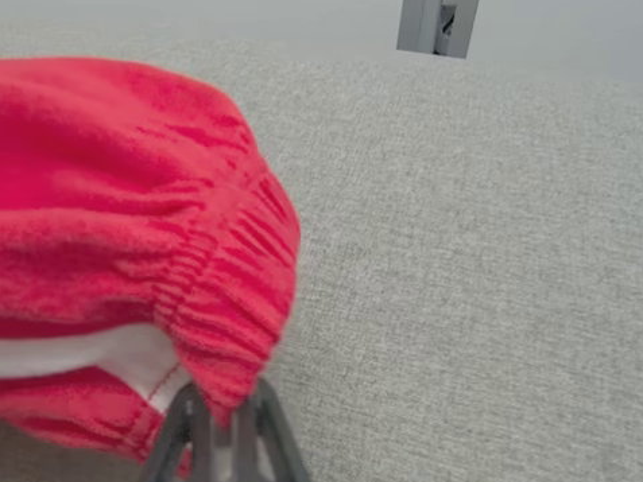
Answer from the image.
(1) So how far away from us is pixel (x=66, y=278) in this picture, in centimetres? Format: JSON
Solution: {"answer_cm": 9.6}
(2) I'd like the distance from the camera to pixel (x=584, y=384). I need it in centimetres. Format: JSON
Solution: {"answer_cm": 17.8}
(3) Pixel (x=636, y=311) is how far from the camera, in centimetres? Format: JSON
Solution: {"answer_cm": 20.2}
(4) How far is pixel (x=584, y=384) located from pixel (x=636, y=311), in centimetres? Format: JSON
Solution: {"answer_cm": 3.6}
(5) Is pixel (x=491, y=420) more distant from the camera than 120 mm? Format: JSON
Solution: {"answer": true}
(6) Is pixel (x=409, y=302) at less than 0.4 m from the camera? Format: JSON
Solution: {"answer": true}
